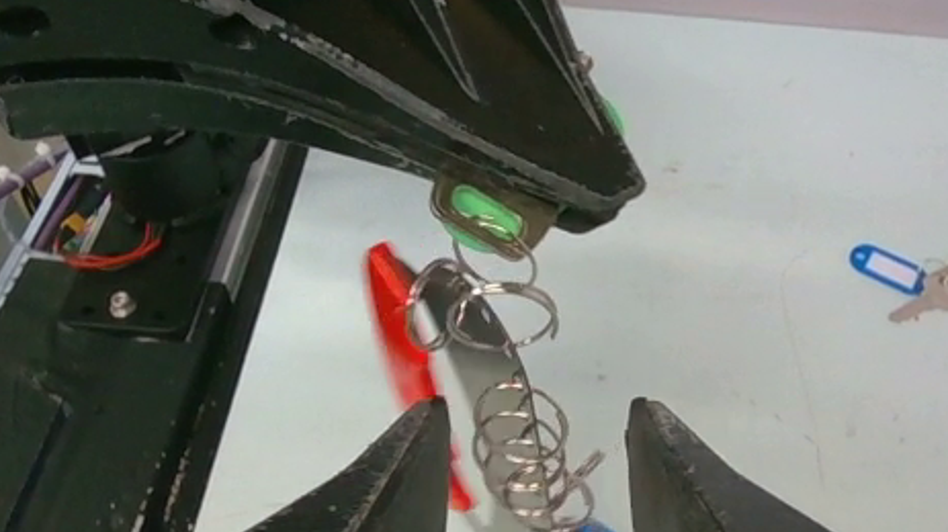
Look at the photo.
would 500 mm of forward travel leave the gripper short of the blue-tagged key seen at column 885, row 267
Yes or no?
no
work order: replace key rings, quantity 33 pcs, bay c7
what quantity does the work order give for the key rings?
33 pcs
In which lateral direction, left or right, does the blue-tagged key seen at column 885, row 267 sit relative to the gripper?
right
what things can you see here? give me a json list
["black gripper fingers", "black robot arm part", "metal rings", "green tag", "red object", "key", "blue key tag", "red wires", "white surface"]
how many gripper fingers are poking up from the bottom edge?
two of them
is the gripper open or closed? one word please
open
